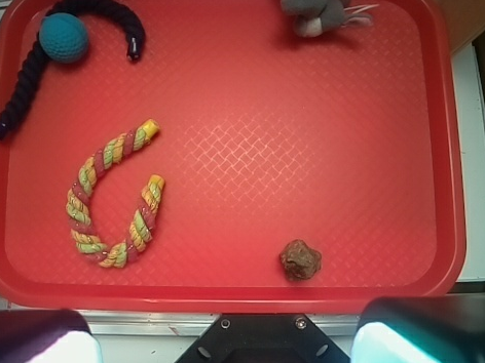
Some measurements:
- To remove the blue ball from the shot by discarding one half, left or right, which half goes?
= left
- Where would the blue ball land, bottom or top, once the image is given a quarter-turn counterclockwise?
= bottom
